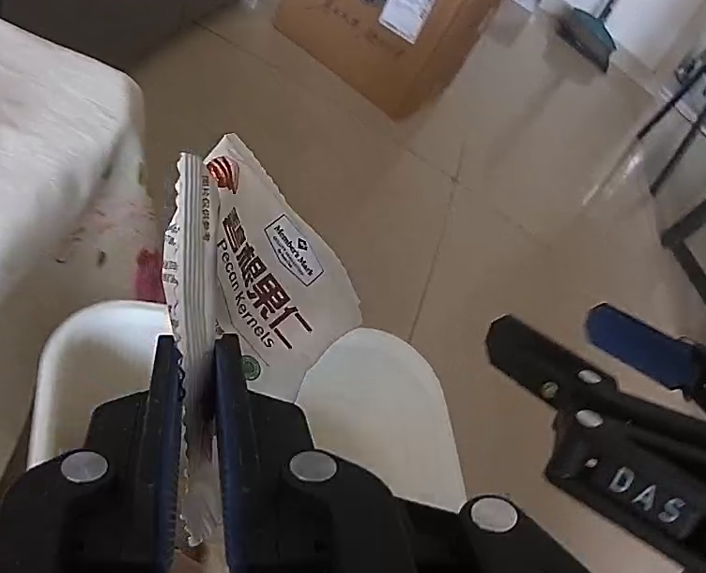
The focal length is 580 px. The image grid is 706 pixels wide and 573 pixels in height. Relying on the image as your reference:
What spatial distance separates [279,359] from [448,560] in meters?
0.10

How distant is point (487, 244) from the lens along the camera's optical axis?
0.94 m

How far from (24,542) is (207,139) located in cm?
75.8

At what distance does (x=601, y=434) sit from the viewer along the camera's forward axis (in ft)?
0.43

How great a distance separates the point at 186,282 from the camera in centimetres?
11.6

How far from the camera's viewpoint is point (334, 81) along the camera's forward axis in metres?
1.01

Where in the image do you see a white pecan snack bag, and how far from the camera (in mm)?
(267, 268), 162 mm

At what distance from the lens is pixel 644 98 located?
2.23 metres

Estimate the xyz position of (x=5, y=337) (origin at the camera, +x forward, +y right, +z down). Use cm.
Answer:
(23.1, -15.7, 2.7)

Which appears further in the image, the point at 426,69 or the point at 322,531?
the point at 426,69

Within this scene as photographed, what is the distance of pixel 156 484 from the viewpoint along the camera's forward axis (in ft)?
0.25

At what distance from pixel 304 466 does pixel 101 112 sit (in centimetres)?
25.6

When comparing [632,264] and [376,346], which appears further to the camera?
[632,264]

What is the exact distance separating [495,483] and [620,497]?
23.31 inches

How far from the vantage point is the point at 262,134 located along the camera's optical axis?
82.3 cm

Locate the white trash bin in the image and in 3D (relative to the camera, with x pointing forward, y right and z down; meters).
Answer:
[60,371], at (0.237, -0.130, 0.042)

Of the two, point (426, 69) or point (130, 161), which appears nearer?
point (130, 161)

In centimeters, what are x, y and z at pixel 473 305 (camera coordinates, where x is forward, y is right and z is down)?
(83.6, 17.8, 3.0)

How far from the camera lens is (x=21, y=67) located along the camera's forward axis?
26.2cm
